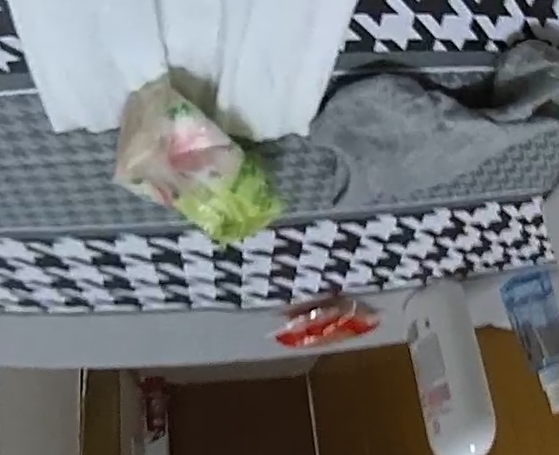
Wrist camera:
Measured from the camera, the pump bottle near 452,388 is 372 mm away.
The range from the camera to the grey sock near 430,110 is 201 mm.
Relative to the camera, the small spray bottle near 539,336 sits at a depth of 432 mm.
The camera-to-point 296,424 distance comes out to 3770 mm.
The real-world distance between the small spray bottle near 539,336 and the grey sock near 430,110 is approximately 324 mm.
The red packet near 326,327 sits 401 mm from the camera.
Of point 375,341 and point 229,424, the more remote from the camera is point 229,424.
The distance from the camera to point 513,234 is 362 mm.
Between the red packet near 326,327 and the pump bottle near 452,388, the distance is 108 mm.
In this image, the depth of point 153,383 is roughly 3573 mm.
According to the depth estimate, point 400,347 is 2068 mm from the camera.
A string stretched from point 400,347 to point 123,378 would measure 1620 mm.
